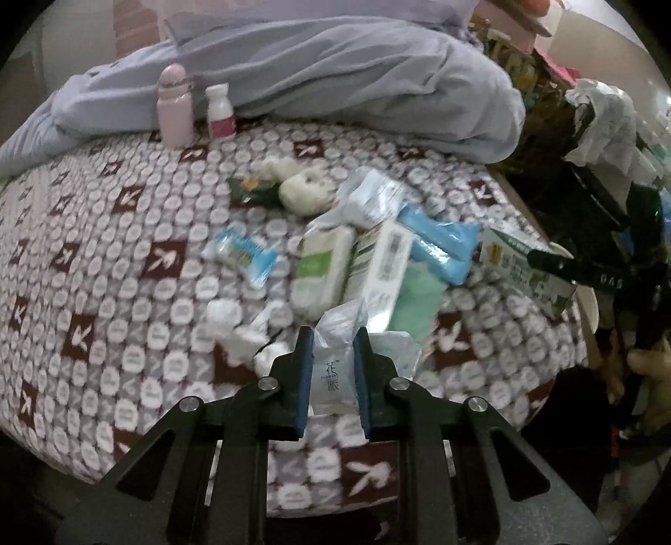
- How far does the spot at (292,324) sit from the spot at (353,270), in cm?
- I'd say 7.5 centimetres.
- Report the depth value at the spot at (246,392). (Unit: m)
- 0.071 metres, roughly.
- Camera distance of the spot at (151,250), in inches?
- About 10.1 inches from the camera.
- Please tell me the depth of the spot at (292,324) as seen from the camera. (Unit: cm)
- Maybe 23.2 centimetres.
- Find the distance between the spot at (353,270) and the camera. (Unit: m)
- I'd say 0.215 metres.
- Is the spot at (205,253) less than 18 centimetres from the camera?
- No
